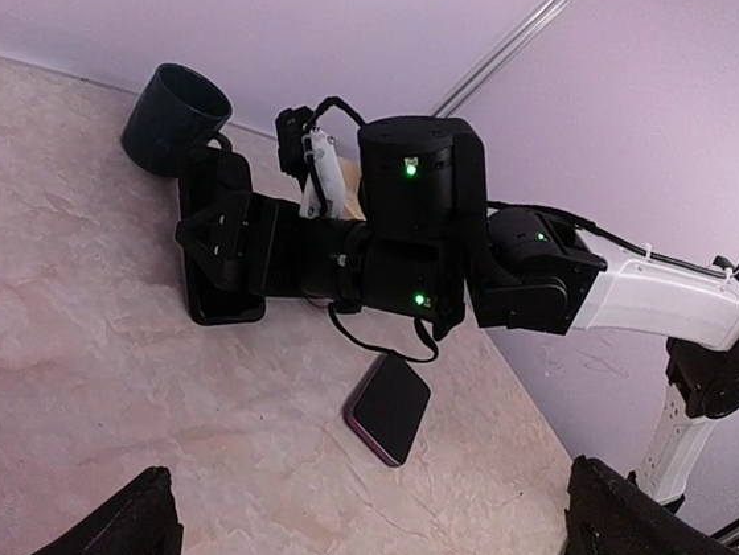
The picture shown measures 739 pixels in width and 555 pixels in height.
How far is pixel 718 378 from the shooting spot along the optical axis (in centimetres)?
32.3

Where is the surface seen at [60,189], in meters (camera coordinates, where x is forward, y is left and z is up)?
(0.315, 0.250, 0.069)

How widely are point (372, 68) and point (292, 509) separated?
0.668 metres

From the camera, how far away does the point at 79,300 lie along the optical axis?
0.274 m

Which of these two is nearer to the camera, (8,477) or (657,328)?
(8,477)

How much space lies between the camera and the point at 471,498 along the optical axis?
443 mm

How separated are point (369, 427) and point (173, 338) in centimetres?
18.4

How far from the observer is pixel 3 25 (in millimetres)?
330

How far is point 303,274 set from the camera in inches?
12.32

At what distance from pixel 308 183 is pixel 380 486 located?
0.828 ft

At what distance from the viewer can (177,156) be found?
0.413 m

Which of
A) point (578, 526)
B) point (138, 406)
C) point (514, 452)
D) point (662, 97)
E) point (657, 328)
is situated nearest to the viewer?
point (578, 526)

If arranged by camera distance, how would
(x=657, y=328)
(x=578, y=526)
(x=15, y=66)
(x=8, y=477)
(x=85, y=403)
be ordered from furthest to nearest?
(x=15, y=66) > (x=657, y=328) > (x=85, y=403) > (x=8, y=477) > (x=578, y=526)

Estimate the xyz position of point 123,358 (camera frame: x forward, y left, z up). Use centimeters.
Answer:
(27.5, 16.1, -5.4)

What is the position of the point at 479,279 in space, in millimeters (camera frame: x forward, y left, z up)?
(268, -64, -1)

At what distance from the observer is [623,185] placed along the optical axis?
0.740m

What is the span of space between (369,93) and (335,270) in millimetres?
569

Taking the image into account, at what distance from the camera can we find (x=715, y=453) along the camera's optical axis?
62.9 cm

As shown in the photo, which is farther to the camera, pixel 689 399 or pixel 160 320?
pixel 689 399

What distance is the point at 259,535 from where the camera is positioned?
261 mm

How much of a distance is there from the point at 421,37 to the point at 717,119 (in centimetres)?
55.2

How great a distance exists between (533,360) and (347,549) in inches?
24.50
